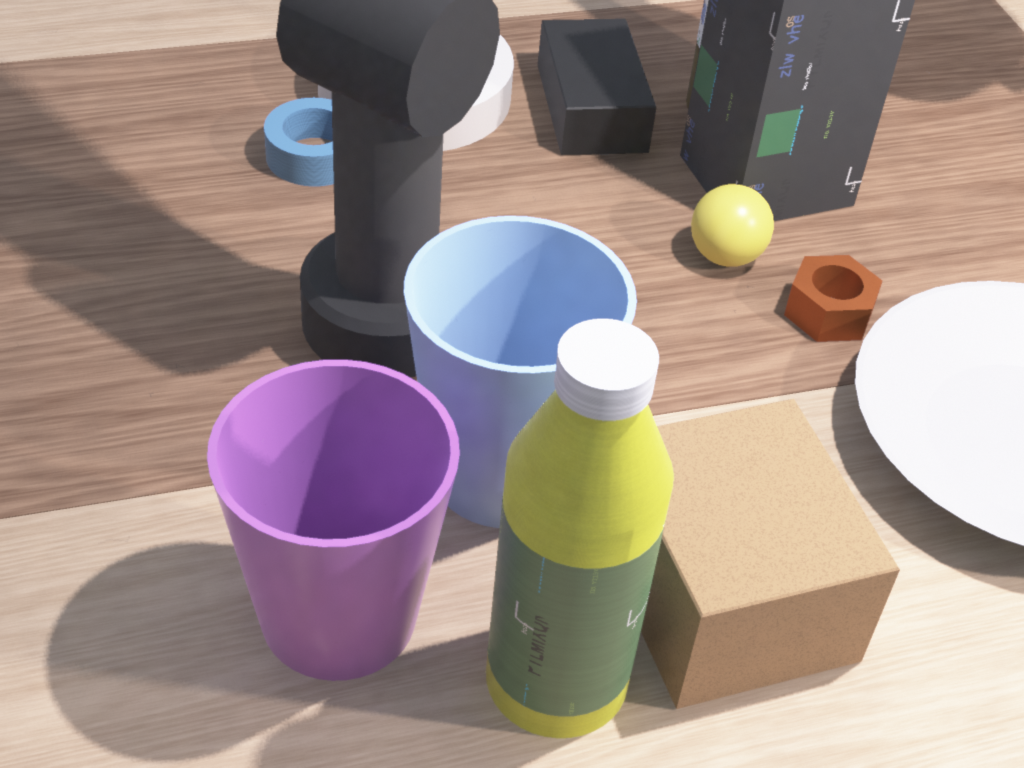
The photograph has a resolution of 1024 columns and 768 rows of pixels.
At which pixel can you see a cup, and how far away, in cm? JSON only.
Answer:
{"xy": [504, 319], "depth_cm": 61.3}

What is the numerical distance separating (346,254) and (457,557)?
0.140m

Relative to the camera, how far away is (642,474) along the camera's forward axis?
0.455 metres

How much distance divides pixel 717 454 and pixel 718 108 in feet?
0.792

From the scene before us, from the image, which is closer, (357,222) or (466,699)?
(466,699)

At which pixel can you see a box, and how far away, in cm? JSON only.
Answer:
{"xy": [595, 87], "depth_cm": 77.9}

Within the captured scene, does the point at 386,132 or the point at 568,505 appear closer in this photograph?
the point at 568,505

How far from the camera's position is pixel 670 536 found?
1.754ft

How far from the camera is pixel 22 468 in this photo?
24.12 inches

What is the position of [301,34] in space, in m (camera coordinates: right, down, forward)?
(-0.080, -0.132, 0.562)

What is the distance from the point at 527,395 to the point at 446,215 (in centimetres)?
23.2

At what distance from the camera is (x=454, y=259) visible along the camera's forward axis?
0.583 metres

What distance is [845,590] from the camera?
530 mm

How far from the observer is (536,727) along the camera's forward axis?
21.23 inches

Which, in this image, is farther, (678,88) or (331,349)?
(678,88)

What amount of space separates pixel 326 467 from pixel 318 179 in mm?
236

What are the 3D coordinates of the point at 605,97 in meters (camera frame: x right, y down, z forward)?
(0.049, -0.149, 0.774)

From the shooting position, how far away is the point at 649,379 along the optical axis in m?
0.433

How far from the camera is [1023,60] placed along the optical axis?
0.884 metres
